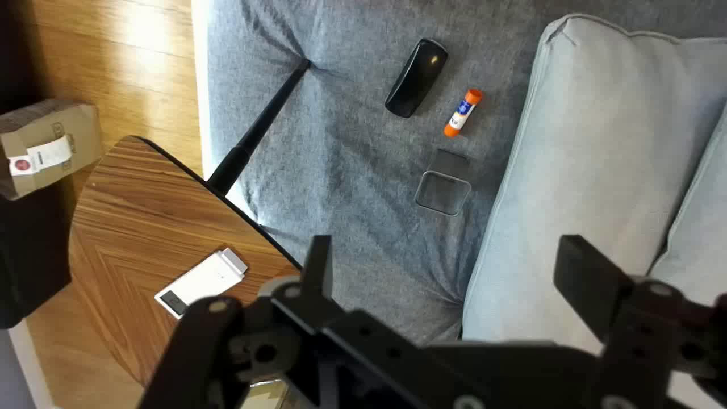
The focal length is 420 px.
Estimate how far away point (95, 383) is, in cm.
218.6
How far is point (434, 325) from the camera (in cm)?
108.4
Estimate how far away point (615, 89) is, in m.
0.63
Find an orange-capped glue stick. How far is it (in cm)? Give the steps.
Location: (473, 97)
Opposite edges: (448, 136), (477, 89)
Size in the image = sqrt((477 - 448)^2 + (136 - 89)^2) = 55 px
Actual size ≈ 10.5 cm
Depth = focal length * actual size / size in the image = 420 * 10.5 / 55 = 80.2 cm
